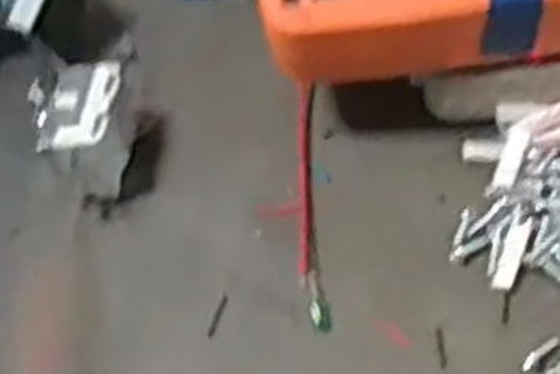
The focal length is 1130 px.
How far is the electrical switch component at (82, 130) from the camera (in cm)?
39.6
